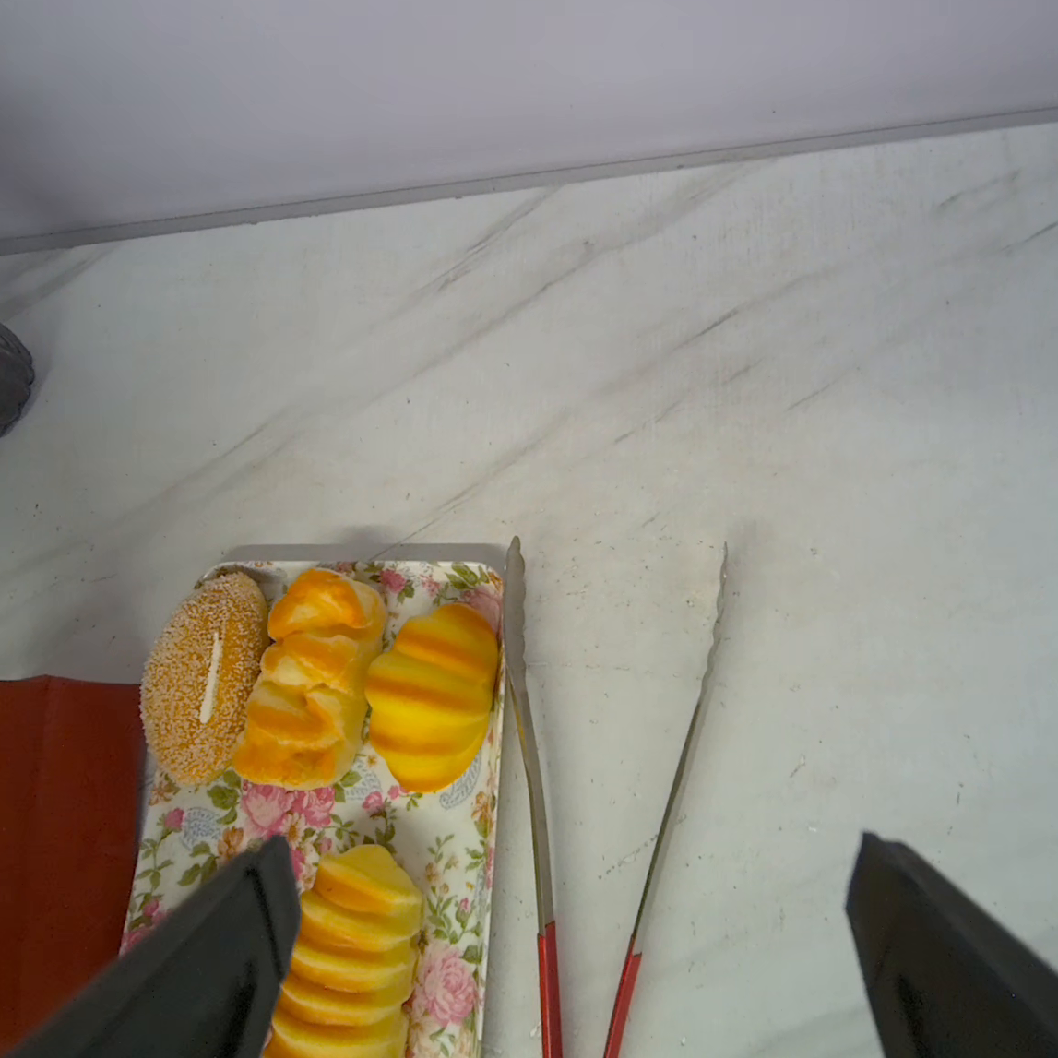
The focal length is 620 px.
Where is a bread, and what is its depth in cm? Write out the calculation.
Pixel: (202, 668)
Opposite edges: (147, 661), (250, 689)
Size in pixels = √((250 − 147)² + (689 − 661)²) = 107 px
Real size ≈ 5.8 cm
Distance from the camera = focal length × real size ÷ size in pixels = 620 × 5.8 ÷ 107 = 33.6 cm
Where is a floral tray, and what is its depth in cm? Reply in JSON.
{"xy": [202, 822], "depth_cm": 37.4}
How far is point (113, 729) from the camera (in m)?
0.385
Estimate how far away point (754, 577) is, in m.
0.349
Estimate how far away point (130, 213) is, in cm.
54.1
